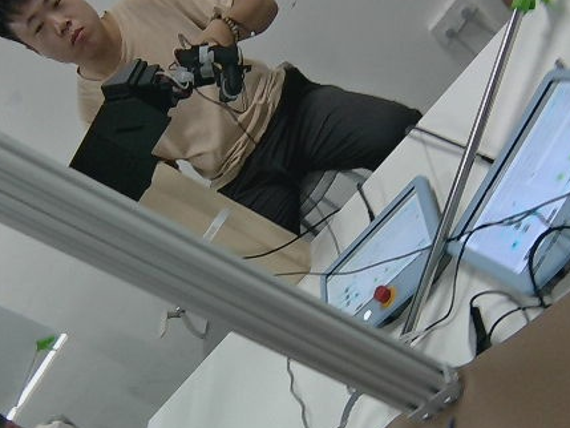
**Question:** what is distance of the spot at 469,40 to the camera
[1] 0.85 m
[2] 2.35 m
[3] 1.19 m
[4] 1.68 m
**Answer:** 2

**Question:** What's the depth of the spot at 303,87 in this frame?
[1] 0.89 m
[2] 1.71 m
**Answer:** 2

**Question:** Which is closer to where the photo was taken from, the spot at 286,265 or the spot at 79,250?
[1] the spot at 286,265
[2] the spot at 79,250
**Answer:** 2

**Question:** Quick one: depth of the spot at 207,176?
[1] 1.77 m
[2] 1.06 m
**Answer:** 1

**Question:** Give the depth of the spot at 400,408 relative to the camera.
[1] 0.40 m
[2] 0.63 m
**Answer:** 2

